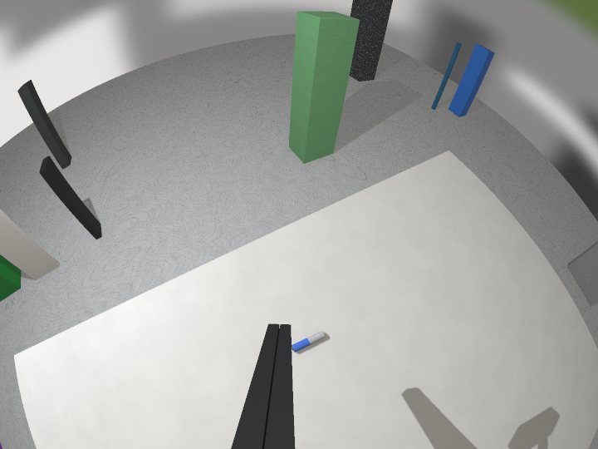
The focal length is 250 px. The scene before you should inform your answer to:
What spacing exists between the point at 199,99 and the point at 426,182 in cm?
254.3

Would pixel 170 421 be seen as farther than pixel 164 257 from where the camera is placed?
No

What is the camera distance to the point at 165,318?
0.304 m

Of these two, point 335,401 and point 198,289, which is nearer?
point 335,401

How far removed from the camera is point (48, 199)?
147.7 cm

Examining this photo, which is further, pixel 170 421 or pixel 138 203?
pixel 138 203

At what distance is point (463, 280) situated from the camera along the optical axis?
0.364 meters

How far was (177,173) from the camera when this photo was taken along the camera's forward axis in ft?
5.525

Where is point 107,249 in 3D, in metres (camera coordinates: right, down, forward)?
(-1.223, 0.157, 1.302)

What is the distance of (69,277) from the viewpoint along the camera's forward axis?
3.786 ft

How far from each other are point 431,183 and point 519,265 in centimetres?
26.8

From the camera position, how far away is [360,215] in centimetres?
42.4

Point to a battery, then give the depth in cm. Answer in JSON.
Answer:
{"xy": [308, 341], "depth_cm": 29.6}

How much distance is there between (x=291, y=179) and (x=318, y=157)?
29.8cm

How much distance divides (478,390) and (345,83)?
5.206ft

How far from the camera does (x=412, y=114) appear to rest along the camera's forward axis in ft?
7.916

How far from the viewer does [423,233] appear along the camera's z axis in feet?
1.355

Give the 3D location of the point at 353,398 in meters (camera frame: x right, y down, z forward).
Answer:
(0.069, 0.219, 0.264)
